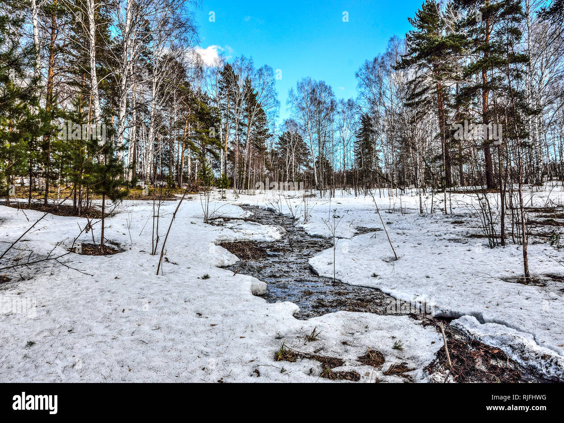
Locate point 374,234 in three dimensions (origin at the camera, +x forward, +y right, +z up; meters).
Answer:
(6.26, 2.49, -0.62)

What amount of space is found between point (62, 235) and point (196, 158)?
19.8 m

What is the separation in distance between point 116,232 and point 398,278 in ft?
19.3

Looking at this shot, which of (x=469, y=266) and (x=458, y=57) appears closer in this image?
(x=469, y=266)

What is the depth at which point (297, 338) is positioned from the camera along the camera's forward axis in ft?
7.09

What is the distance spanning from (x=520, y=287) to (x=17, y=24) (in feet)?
25.9

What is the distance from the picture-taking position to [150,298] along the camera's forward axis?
8.95 ft

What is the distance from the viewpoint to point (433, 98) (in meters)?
9.83

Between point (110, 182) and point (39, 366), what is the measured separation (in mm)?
3525

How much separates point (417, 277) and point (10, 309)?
16.4ft

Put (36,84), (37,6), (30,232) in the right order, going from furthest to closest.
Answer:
1. (37,6)
2. (30,232)
3. (36,84)

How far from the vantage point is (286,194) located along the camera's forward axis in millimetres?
20163

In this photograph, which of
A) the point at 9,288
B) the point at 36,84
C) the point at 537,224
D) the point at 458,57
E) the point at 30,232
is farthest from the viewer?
the point at 458,57

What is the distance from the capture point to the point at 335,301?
3.17 m

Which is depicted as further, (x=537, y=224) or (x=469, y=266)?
(x=537, y=224)

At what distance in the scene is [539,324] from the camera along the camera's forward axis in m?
2.19

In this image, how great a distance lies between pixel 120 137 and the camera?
8491 millimetres

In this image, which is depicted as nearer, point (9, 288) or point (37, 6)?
point (9, 288)

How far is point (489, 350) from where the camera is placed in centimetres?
200

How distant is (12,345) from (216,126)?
847 inches

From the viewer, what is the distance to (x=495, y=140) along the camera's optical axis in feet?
12.9

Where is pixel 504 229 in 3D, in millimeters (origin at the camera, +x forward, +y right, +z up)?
(4608, 4379, -351)

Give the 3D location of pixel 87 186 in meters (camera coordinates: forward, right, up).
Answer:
(4.13, -3.50, 0.46)
